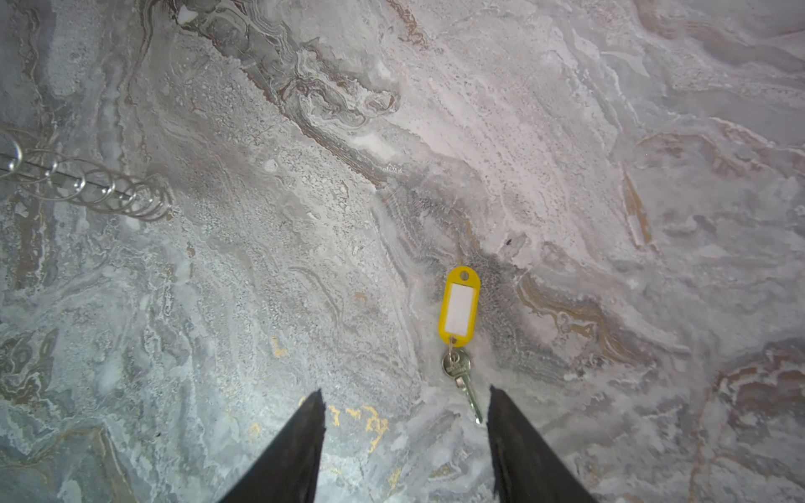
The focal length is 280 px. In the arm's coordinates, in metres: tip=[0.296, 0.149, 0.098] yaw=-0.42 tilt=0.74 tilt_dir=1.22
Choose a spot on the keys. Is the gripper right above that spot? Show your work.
Keys: at (459, 305)
Where the gripper would land: (411, 369)
Error right in the image ≈ 0.032 m
Error up in the image ≈ 0.036 m
Image right, in the arm's axes = (cos(yaw), sin(yaw)) = (cos(-0.42), sin(-0.42)) = (0.913, -0.408)
Image up, in the arm's axes = (-sin(yaw), cos(yaw)) = (0.408, 0.913)
Move = error right × image right + error up × image up = 0.032 × (0.913, -0.408) + 0.036 × (0.408, 0.913) = (0.044, 0.020) m
Target = tip + move = (0.296, 0.149) + (0.044, 0.020) = (0.340, 0.169) m
Length of the move = √(0.044² + 0.020²) = 0.048 m
Lined up (within 0.02 m)? 0.048 ≥ 0.02, so no
